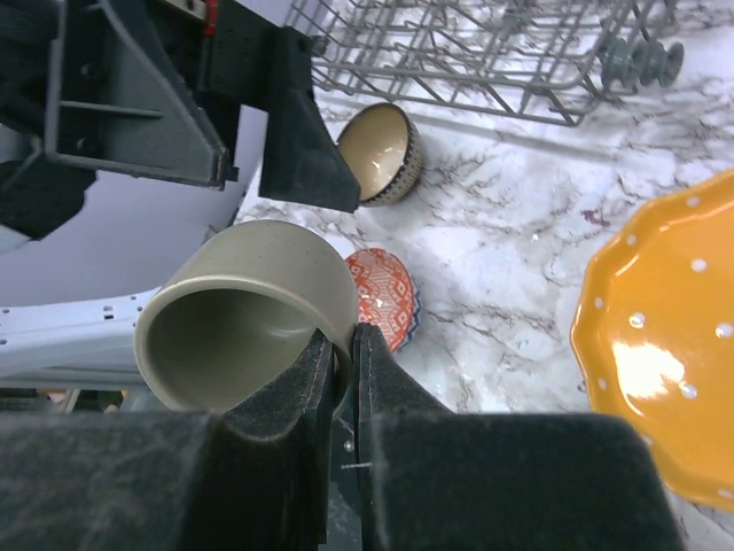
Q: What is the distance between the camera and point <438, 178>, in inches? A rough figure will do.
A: About 19in from the camera.
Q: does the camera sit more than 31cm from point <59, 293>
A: yes
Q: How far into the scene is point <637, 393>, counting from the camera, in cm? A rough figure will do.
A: It's roughly 27cm from the lens.
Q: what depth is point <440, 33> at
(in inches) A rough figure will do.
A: It's about 19in away.
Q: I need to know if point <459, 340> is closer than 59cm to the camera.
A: yes
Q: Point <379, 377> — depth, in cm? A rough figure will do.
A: The camera is 10cm from point <379, 377>.
